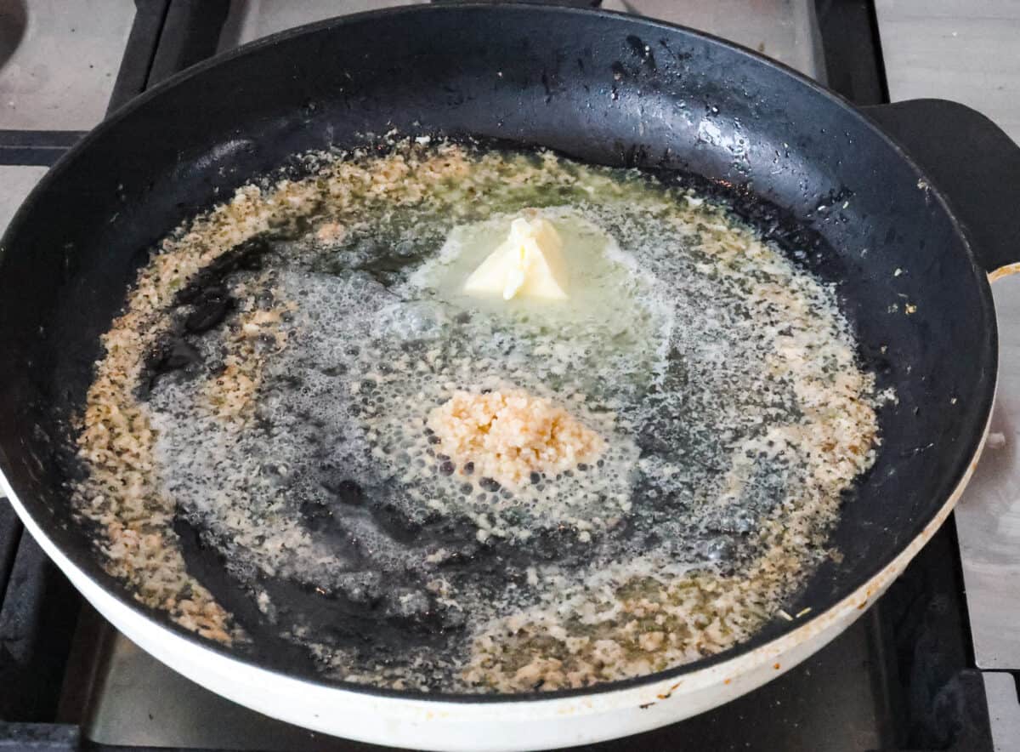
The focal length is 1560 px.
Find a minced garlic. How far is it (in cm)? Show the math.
Position in the image: (512, 435)
Edge pixels: (428, 421), (602, 450)
Span in pixels = √((602 − 428)² + (450 − 421)²) = 176 px
Actual span ≈ 4.8 cm
Distance = focal length × actual span ÷ span in pixels = 1560 × 4.8 ÷ 176 = 42.5 cm
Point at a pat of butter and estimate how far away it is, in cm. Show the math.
Position in the image: (524, 264)
Edge pixels: (465, 292), (562, 244)
Span in pixels = √((562 − 465)² + (292 − 244)²) = 108 px
Actual span ≈ 3.3 cm
Distance = focal length × actual span ÷ span in pixels = 1560 × 3.3 ÷ 108 = 47.7 cm
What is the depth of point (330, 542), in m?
0.417
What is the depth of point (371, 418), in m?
0.443
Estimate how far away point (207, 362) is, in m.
0.455
